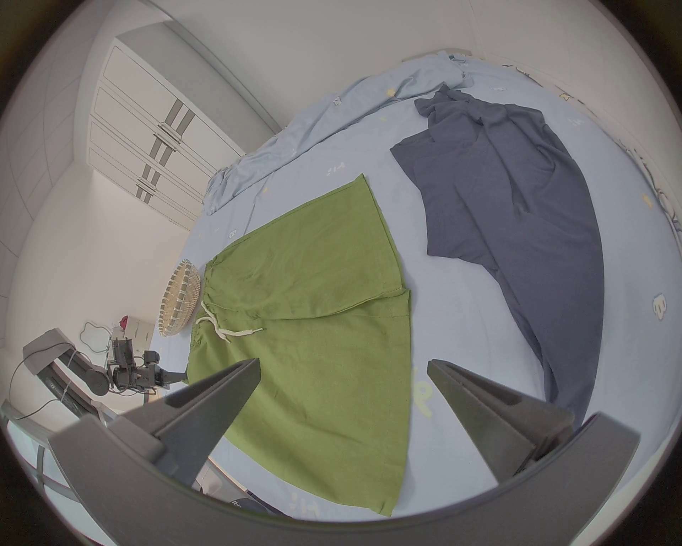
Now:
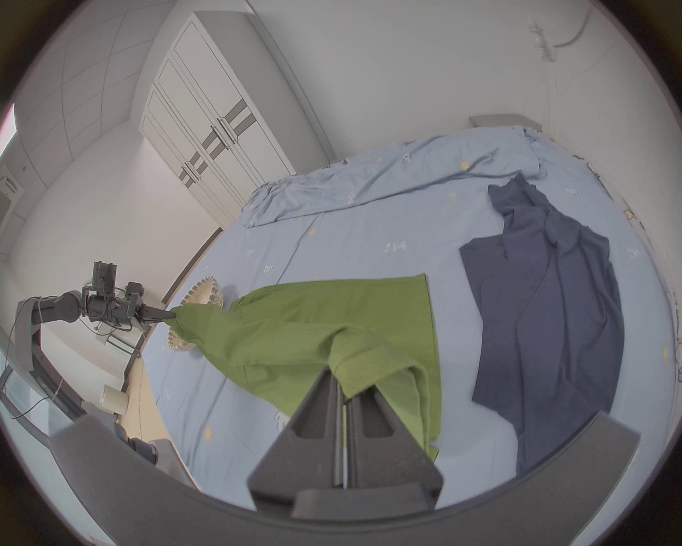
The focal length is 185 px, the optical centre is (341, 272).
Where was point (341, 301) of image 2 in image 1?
[294, 224]
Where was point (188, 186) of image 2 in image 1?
[147, 201]
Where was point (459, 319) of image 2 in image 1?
[398, 196]
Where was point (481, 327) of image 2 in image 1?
[421, 196]
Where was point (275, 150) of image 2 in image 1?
[220, 137]
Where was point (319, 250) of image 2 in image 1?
[273, 199]
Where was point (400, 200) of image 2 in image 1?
[337, 136]
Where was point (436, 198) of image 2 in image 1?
[368, 124]
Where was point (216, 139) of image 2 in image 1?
[162, 145]
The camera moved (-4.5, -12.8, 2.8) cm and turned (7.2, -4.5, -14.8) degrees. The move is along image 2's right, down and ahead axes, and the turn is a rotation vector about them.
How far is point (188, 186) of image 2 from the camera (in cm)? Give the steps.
In image 1: (147, 201)
Lens distortion: too large to triangulate
Depth ≈ 163.0 cm
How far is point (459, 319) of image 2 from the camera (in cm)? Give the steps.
In image 1: (398, 196)
Lens distortion: too large to triangulate
Depth ≈ 25.2 cm
